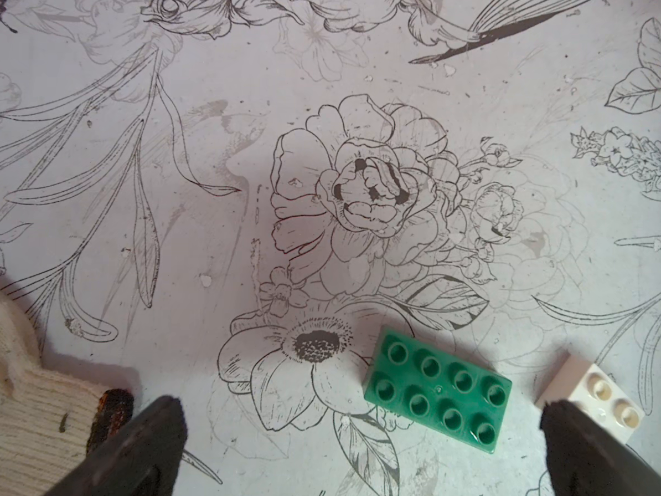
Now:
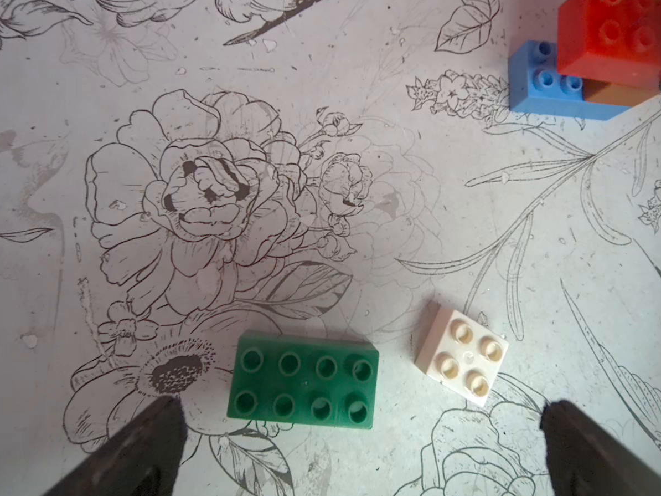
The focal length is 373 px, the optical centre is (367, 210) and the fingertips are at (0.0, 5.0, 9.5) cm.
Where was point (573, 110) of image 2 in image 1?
out of view
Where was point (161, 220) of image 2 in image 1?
[328, 205]
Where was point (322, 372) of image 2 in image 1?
[459, 384]
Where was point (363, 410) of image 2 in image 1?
[490, 433]
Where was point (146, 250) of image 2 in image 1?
[311, 228]
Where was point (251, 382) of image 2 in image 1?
[393, 373]
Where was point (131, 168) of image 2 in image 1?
[312, 154]
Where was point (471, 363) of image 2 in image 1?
[602, 421]
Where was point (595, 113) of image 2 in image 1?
out of view
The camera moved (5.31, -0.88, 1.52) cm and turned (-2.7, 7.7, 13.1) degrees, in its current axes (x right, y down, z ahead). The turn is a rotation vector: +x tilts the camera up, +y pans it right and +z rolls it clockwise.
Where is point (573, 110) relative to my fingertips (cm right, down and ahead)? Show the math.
Same point in image 1: out of view, so can't triangulate
Estimated depth ≈ 21.2 cm
Right of the camera ≈ 11.8 cm
Down from the camera ≈ -5.3 cm
Offset = (right, down, depth) - fingertips = (11.8, -5.3, 21.2) - (0.0, 5.0, 9.5) = (11.8, -10.3, 11.7) cm
Is that point where the fingertips would close? no
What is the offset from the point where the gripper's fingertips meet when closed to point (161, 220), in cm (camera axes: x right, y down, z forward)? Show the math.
Same point in image 1: (328, 205)
Lens distortion: small
Corrected for the turn = (328, 205) rotated by (2.7, -7.7, -13.1) degrees = (274, 202)
Shift in x = 274 - 161 = 113 px
Pixels from centre = 274 - 367 = -93 px
Depth = (focal length × move right - pixels from centre × move ahead) / shift = (373 × 5.31 - (-93) × 1.52) / 113 = (1980.63 - (-141.36)) / 113 = 2121.99 / 113 = 18.8 cm
Right of the camera = (x - centre x) × depth / focal length = (161 - 367) × 18.8 / 373 = -10.4 cm
Down from the camera = (y - centre y) × depth / focal length = (220 - 210) × 18.8 / 373 = 0.5 cm
Offset = (right, down, depth) - fingertips = (-10.4, 0.5, 18.8) - (0.0, 5.0, 9.5) = (-10.4, -4.5, 9.3) cm
Is that point where the fingertips would close? no
